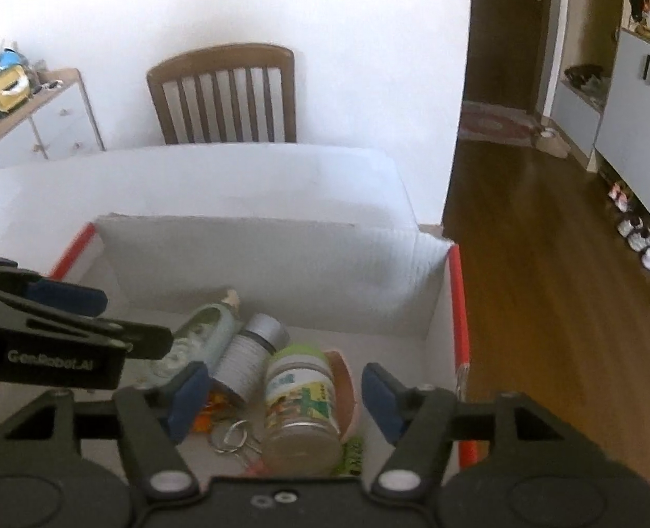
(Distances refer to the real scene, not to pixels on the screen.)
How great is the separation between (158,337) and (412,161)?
1235 mm

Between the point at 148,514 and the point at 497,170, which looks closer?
the point at 148,514

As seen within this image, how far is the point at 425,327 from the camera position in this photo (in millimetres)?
302

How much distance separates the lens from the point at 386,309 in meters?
0.296

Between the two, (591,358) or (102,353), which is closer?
(102,353)

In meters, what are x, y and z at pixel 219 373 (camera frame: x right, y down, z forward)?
(-0.071, 0.074, 0.247)

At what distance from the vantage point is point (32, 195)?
51.3cm

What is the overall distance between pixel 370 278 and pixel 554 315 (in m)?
1.307

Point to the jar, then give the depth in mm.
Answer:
(301,397), 207 mm

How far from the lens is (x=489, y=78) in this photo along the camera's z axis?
238.2 cm

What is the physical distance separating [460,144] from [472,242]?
2.939ft

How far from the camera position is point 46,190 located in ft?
1.707

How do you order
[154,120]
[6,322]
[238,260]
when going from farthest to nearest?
[154,120], [238,260], [6,322]

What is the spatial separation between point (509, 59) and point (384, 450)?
9.419ft

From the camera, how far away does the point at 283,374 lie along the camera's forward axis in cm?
22.7

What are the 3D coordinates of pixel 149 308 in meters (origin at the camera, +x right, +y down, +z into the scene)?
(-0.164, 0.041, 0.336)

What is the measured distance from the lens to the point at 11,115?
831mm

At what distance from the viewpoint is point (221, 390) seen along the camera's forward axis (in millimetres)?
247

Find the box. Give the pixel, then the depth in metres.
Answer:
[263,248], 0.274 metres
